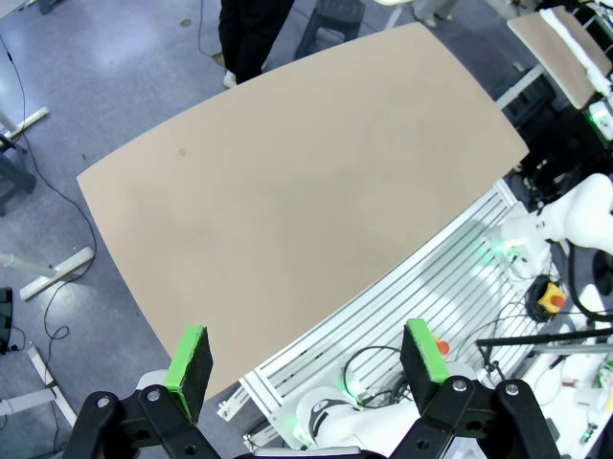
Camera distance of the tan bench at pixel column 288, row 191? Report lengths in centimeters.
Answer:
Roughly 78.7 centimeters from the viewpoint.
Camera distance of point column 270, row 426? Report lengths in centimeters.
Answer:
Roughly 137.5 centimeters from the viewpoint.
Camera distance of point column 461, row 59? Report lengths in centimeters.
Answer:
Roughly 231.0 centimeters from the viewpoint.
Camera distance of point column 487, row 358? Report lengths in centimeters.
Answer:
Roughly 88.2 centimeters from the viewpoint.
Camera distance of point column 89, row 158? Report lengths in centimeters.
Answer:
Roughly 161.9 centimeters from the viewpoint.
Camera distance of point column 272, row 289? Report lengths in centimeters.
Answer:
Roughly 72.7 centimeters from the viewpoint.
